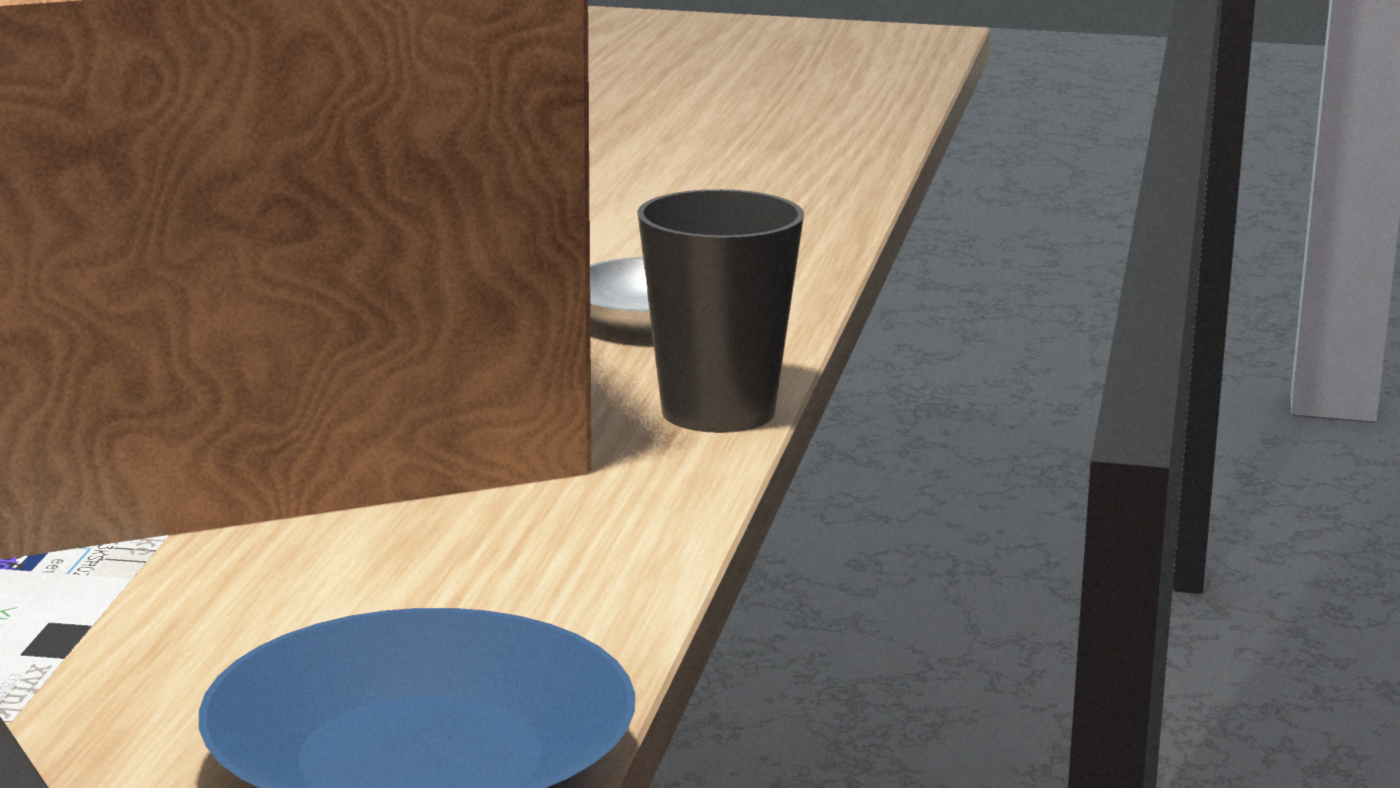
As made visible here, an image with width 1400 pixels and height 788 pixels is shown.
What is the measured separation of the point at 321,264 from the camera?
1.08 m

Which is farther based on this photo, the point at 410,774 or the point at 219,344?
the point at 219,344

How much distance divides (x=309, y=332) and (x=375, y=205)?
2.48 inches

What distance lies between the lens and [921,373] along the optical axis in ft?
11.41

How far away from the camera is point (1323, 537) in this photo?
296.6 centimetres

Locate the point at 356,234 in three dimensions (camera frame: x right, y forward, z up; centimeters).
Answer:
(-14.9, 108.7, 6.9)

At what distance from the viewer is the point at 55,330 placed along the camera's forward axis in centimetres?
105.0

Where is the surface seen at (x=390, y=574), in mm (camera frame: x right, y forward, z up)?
(-132, 1066, -77)

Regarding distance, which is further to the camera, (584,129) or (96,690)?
(584,129)

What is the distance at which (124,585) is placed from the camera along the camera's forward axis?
1.05 metres

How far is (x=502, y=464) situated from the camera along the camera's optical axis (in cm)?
115.1

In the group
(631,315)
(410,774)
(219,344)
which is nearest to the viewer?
(410,774)

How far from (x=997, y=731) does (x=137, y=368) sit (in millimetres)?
1579

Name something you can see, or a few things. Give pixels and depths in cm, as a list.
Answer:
- plate (418, 703): 94.8 cm

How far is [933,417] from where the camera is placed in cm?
332.0

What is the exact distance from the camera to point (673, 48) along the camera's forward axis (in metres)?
1.99

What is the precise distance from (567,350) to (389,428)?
89mm

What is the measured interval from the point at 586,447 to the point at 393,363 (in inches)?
4.14
